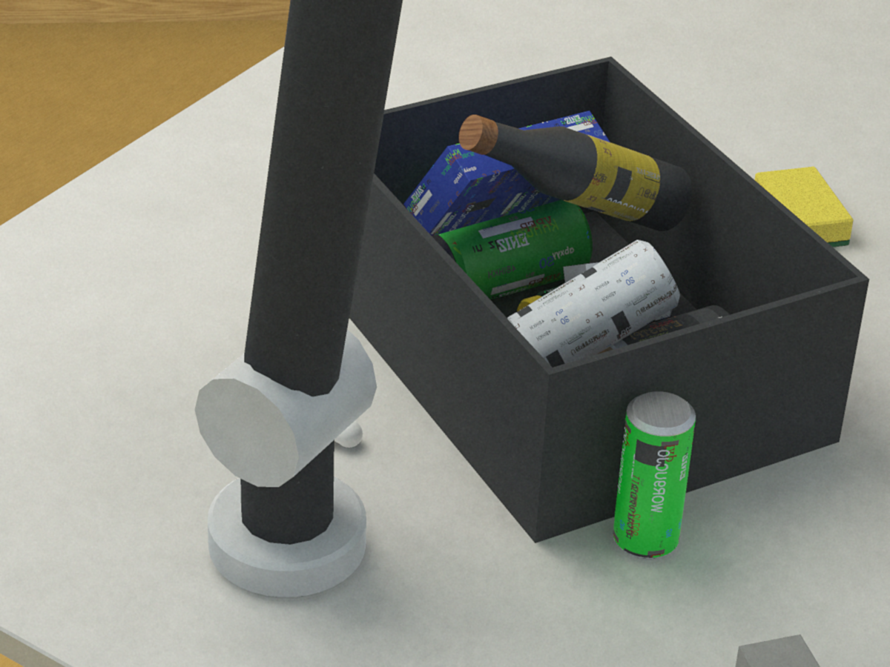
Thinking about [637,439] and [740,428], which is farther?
[740,428]

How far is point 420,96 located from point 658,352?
0.697 m

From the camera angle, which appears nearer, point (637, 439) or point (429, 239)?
point (637, 439)

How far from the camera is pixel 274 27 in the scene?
4.357 m

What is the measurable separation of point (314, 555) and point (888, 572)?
0.457 metres

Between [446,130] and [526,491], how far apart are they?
40.7 centimetres

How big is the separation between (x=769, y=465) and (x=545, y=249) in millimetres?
297

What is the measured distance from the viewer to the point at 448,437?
1881mm

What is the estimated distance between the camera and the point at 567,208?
203.3cm

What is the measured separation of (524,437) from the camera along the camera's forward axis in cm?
174.5

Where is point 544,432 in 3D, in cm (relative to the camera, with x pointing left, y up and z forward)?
(-7.7, -7.6, 171.1)

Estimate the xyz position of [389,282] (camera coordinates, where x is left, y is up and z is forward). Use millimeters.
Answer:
(47, 44, 1909)

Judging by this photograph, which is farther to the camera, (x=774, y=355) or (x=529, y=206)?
(x=529, y=206)

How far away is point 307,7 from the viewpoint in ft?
4.658

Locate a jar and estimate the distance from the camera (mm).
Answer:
[599, 306], 1843 mm

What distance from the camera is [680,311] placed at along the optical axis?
2.038m

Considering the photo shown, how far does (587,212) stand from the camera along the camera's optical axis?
7.104 ft

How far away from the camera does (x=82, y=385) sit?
1.921 m
